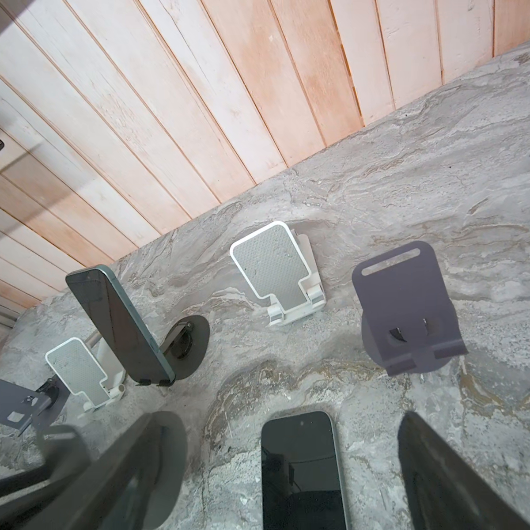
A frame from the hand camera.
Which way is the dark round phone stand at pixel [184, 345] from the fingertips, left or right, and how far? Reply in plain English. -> The TCP must translate sideways to align with the dark round phone stand at pixel [184, 345], by 11.8 centimeters left.
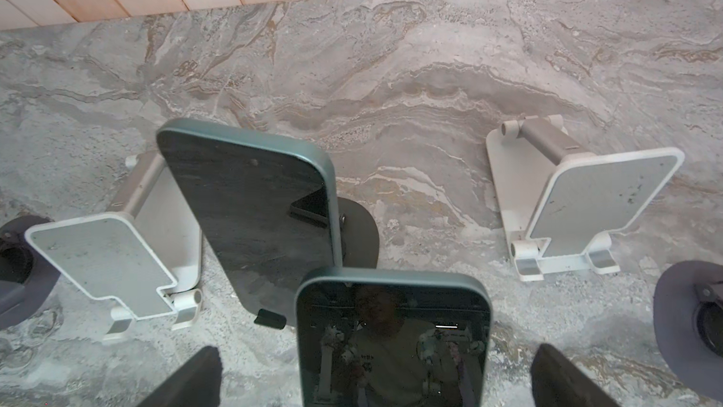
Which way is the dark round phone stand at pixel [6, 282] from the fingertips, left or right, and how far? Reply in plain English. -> The TCP must translate sideways to align with the dark round phone stand at pixel [6, 282], by 26.6 centimeters left.
